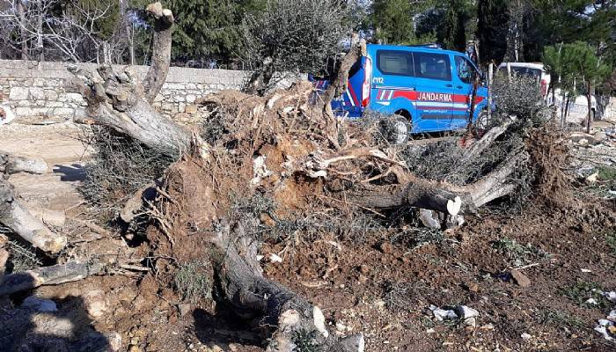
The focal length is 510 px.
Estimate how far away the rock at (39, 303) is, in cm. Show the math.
Endpoints: (22, 302), (57, 309)
True span ≈ 24.1 cm
Span in the image = √((57 − 22)² + (309 − 302)²) = 36 px
Distance from the camera = focal length × true span / span in the image = 510 × 24.1 / 36 = 341.4 cm
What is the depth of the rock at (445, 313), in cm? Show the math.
Endpoints: (428, 308), (457, 315)
True span ≈ 21.2 cm
Span in the image = √((457 − 428)² + (315 − 308)²) = 30 px
Distance from the camera = focal length × true span / span in the image = 510 × 21.2 / 30 = 360.4 cm
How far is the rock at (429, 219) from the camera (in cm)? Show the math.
Endpoints: (419, 219), (439, 219)
True span ≈ 20.6 cm
Span in the image = 439 − 419 = 20 px
Distance from the camera = focal length × true span / span in the image = 510 × 20.6 / 20 = 525.3 cm
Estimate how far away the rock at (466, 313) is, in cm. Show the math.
Endpoints: (457, 312), (478, 311)
True span ≈ 14.8 cm
Span in the image = √((478 − 457)² + (312 − 311)²) = 21 px
Distance from the camera = focal length × true span / span in the image = 510 × 14.8 / 21 = 359.4 cm
